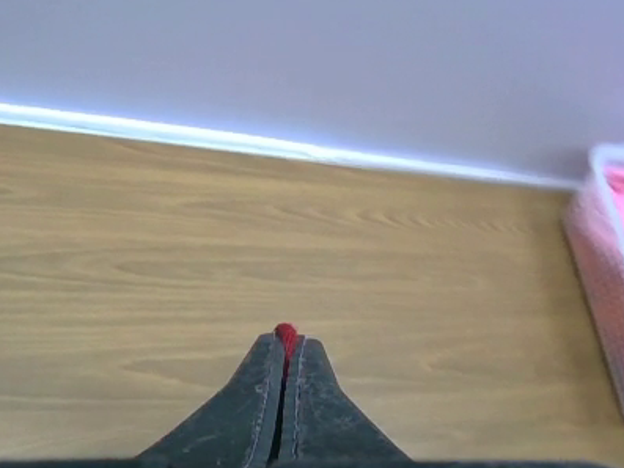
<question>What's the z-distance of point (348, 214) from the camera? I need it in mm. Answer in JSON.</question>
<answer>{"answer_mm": 670}</answer>
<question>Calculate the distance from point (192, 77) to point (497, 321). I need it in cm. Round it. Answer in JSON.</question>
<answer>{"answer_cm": 41}</answer>
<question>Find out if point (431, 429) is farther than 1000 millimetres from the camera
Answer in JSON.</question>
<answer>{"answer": false}</answer>
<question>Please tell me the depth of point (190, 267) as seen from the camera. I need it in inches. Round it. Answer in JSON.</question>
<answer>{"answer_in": 23}</answer>
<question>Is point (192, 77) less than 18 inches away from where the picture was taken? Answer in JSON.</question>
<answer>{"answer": false}</answer>
